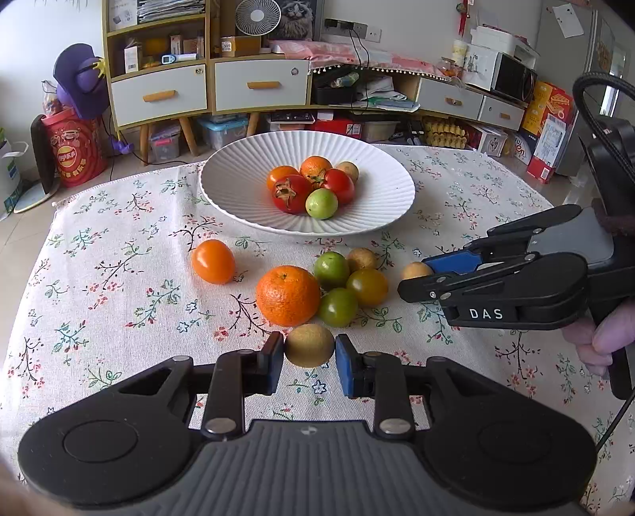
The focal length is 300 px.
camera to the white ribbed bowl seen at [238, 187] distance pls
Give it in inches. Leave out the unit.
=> 10.7
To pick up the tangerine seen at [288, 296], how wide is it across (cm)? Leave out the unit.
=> 4.1
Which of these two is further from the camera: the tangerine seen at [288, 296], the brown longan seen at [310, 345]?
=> tangerine
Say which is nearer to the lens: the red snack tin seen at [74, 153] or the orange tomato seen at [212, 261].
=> orange tomato
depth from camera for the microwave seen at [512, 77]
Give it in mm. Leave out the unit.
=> 1088
